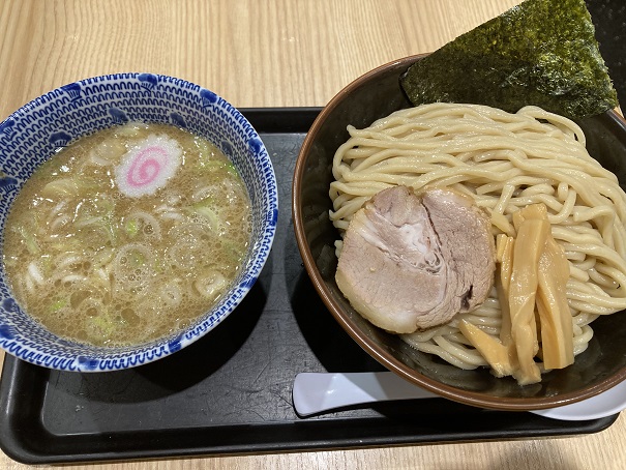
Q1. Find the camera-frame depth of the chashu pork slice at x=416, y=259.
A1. 38.2 cm.

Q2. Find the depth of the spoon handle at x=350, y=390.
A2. 38.6 cm.

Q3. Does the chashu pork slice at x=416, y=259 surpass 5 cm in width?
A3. Yes.

